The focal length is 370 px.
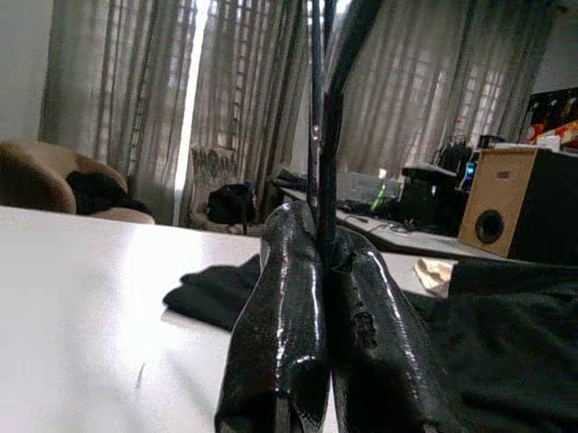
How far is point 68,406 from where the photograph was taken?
0.197 m

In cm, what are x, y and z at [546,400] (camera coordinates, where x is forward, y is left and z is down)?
(27.7, -19.8, 14.3)

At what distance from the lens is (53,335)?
25.8cm

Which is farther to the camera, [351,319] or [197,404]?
[197,404]

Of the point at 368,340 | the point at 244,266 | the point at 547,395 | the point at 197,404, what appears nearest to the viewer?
the point at 368,340

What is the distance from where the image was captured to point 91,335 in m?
0.268

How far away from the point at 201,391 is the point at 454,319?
0.912 ft

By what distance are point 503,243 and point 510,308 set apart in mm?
709

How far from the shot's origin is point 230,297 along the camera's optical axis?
37.2cm

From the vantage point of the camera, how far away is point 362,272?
0.071 metres

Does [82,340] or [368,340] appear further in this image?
[82,340]

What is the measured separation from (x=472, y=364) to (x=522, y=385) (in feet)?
0.121

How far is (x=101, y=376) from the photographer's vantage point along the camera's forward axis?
0.742 feet

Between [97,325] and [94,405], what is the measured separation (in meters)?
0.093

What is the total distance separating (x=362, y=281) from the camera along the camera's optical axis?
6.9 centimetres

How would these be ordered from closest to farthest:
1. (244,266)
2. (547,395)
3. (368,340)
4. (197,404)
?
(368,340), (197,404), (547,395), (244,266)

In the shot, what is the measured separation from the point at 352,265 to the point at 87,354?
0.241 m

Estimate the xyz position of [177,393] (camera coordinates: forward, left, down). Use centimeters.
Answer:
(22.4, 6.8, 11.2)

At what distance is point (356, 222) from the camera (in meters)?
1.127

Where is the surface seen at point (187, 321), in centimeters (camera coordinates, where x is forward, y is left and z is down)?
(31.9, 8.8, 9.5)

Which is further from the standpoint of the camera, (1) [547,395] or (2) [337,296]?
(1) [547,395]

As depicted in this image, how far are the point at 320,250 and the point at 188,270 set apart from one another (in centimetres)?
39.0

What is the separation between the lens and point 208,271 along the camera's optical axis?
424 mm
